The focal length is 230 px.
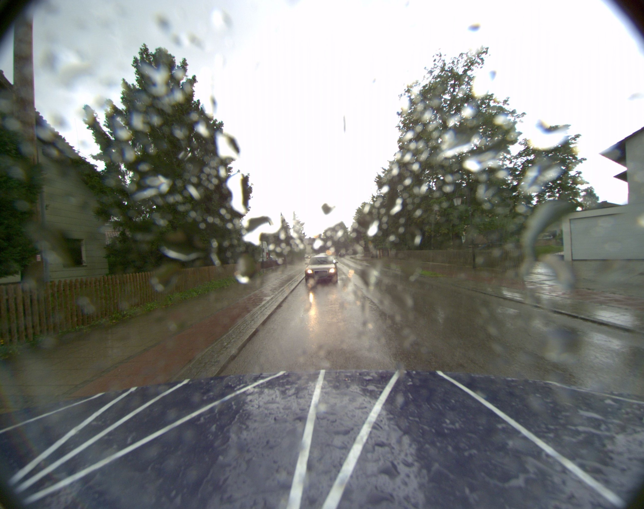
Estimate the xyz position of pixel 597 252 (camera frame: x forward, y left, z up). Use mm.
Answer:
(11447, -13871, 224)

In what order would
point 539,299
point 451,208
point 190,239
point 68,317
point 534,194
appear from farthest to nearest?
1. point 451,208
2. point 534,194
3. point 190,239
4. point 539,299
5. point 68,317

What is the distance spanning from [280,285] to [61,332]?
7652mm

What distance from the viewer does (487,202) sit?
16387 mm

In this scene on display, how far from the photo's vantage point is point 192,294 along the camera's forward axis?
27.6ft

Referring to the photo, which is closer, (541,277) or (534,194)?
(541,277)

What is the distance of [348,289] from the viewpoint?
10118mm

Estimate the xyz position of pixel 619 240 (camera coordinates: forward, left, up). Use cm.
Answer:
(1082, -1415, 77)

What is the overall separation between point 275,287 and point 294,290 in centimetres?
131

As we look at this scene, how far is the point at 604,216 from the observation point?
36.3 feet

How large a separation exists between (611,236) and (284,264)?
24717mm

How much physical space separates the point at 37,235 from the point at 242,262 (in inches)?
427

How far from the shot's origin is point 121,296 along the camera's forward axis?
5582mm

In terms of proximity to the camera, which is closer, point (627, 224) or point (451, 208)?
point (627, 224)

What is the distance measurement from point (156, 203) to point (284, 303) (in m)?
8.14

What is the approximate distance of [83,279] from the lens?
31.4ft

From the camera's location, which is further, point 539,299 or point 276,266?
point 276,266

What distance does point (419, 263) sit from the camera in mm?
20267

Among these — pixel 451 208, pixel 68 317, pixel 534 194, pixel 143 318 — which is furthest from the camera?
pixel 451 208

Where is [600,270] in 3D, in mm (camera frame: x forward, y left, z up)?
(11386, -13975, -666)

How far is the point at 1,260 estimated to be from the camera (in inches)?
145

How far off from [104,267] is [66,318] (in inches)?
311

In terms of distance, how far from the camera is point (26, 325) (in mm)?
3790
